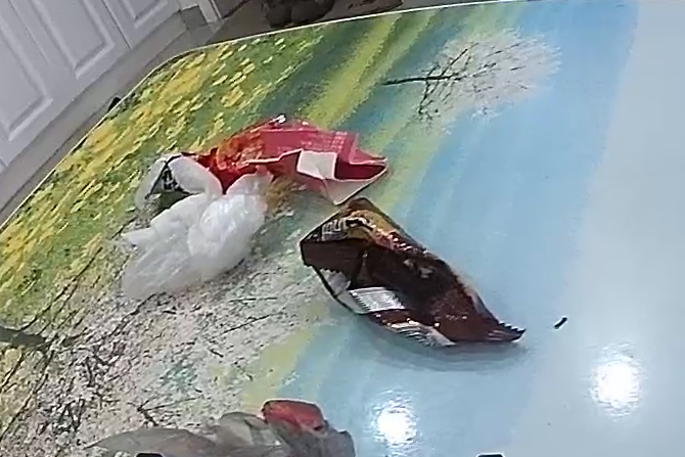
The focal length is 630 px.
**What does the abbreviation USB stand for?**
Universal Serial Bus

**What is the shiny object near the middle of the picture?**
It is a crumpled dark brown snack wrapper.

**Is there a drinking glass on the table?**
No, there is no drinking glass on the table.

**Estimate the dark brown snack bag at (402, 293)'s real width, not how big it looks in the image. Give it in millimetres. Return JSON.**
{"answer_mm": 36}

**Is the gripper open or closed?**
The gripper's fingers can't be seen clearly enough to tell whether it is open or closed.

